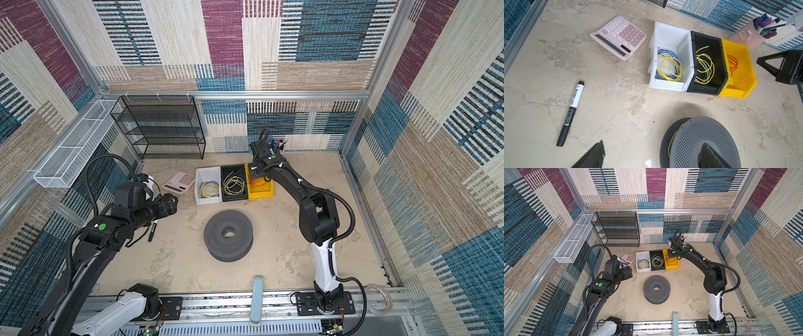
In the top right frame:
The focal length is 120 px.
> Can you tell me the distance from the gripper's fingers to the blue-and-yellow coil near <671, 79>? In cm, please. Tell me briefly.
Measured at the fingertips, my distance to the blue-and-yellow coil near <671, 79> is 28.3 cm.
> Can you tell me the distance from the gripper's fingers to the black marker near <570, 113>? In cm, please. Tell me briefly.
Measured at the fingertips, my distance to the black marker near <570, 113> is 27.3 cm.
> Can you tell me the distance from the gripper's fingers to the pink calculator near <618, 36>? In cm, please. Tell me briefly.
Measured at the fingertips, my distance to the pink calculator near <618, 36> is 34.8 cm.
